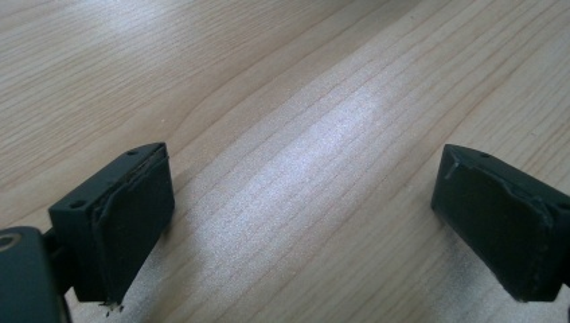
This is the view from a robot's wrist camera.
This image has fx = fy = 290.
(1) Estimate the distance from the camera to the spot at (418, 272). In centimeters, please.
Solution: 9.3 cm
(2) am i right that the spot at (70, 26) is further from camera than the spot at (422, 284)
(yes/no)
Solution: Yes
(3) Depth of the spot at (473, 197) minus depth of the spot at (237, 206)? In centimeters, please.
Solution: -2.4 cm
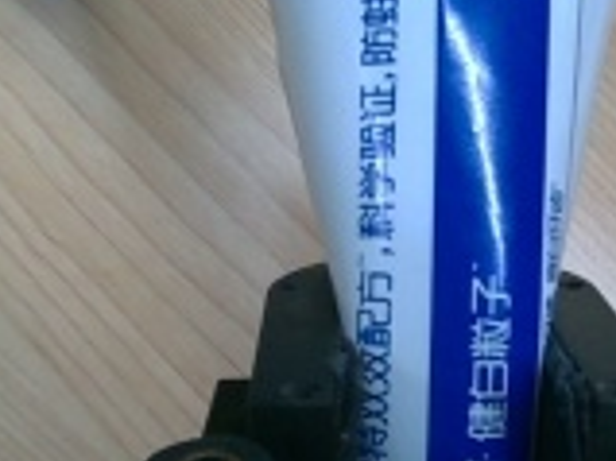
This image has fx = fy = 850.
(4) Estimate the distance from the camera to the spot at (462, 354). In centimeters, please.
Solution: 7.9 cm
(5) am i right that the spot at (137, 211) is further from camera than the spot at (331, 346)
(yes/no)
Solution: Yes
